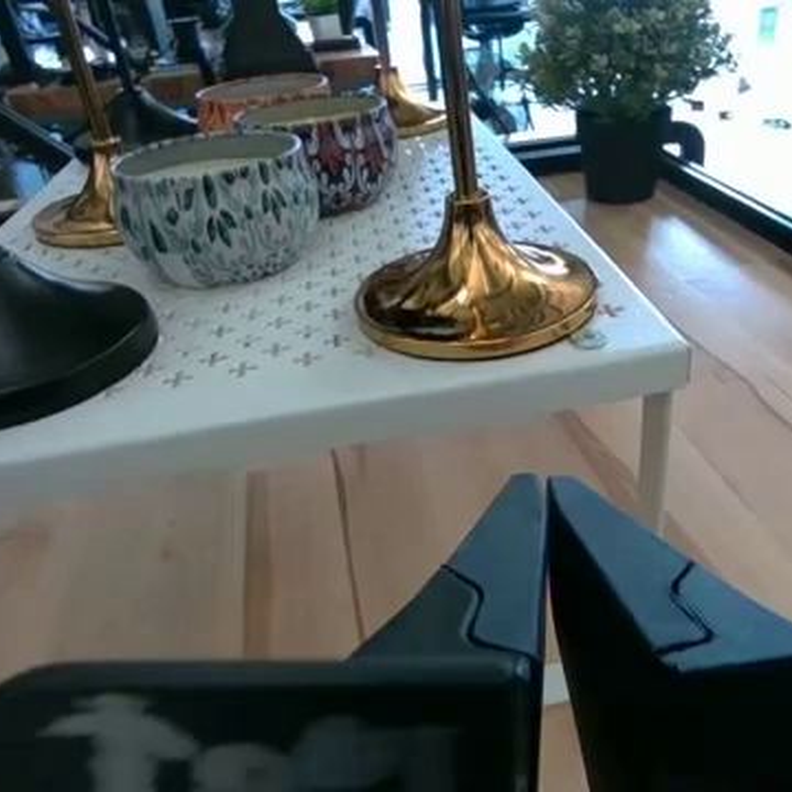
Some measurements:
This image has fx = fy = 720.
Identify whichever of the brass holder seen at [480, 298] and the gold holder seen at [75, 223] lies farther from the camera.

The gold holder

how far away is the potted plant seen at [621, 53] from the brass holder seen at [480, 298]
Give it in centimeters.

47 cm

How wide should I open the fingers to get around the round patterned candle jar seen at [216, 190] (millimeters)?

57 mm

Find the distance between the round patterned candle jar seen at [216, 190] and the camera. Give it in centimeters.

19 cm

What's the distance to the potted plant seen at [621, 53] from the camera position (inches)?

22 in

